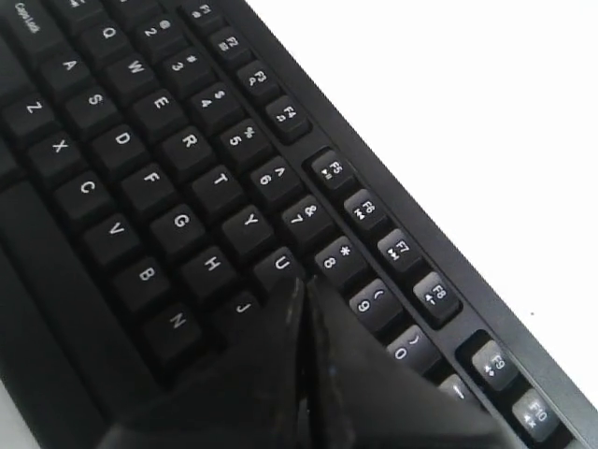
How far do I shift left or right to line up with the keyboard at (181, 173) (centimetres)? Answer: left by 4.3
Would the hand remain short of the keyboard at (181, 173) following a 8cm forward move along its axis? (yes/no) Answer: no
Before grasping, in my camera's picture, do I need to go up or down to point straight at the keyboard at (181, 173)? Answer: up
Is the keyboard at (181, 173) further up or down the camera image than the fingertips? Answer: up
